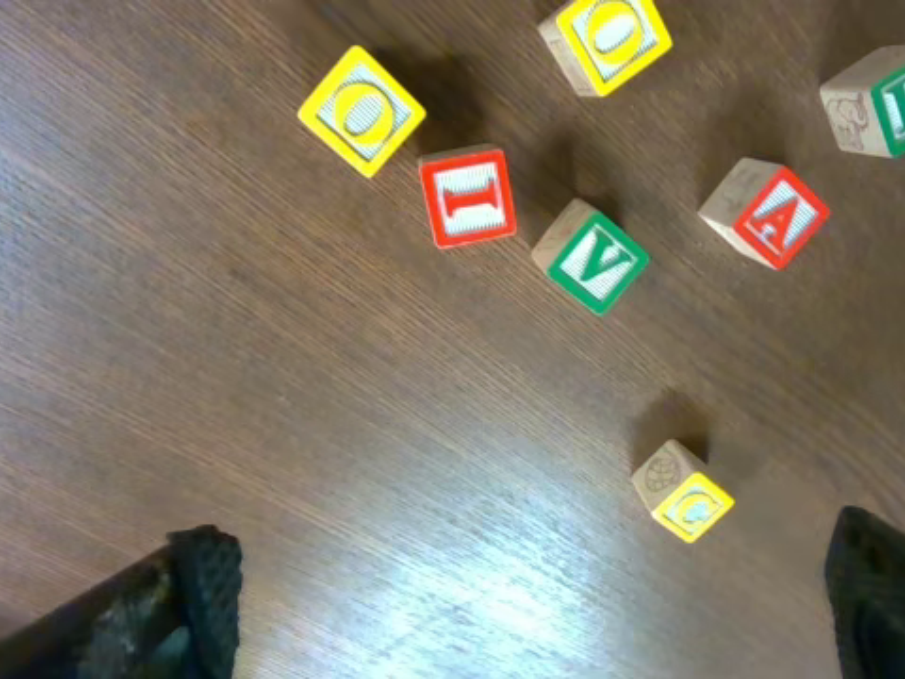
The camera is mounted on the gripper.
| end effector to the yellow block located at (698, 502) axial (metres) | 0.149 |
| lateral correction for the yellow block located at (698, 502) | right |
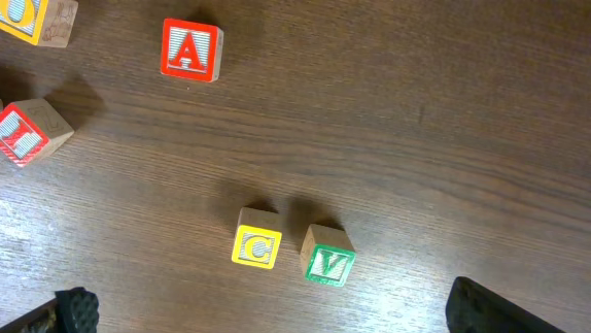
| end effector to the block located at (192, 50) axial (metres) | 0.130 |
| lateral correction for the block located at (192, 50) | left |
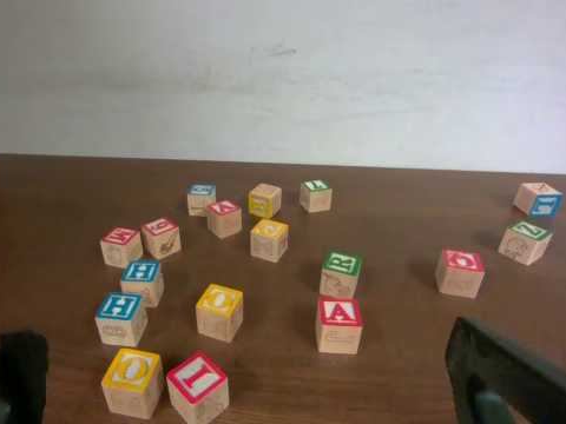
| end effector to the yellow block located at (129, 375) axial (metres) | 0.107 |
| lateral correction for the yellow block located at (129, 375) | left |
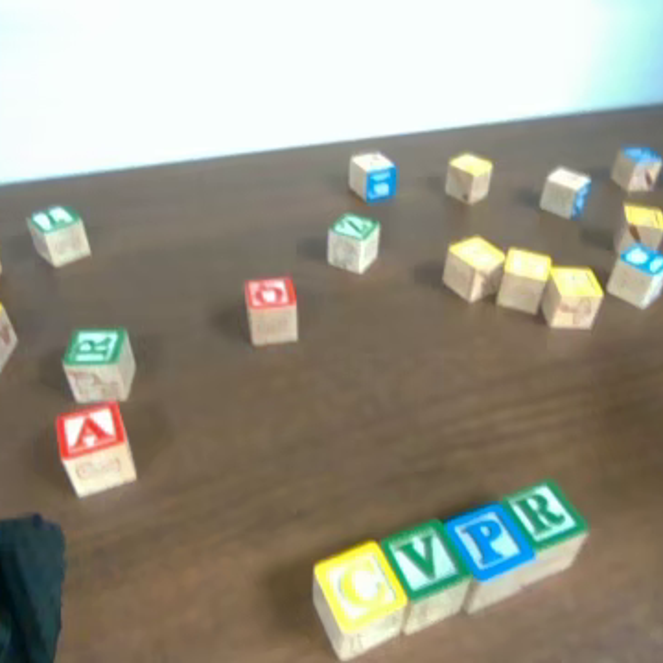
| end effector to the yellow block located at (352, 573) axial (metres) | 0.107 |
